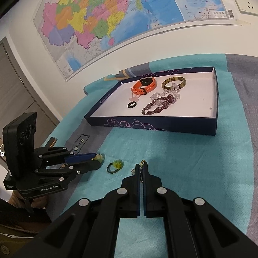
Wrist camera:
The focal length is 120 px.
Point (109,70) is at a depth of 51 cm.
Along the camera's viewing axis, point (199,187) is 10 cm out.
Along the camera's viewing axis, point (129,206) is 6 cm out.
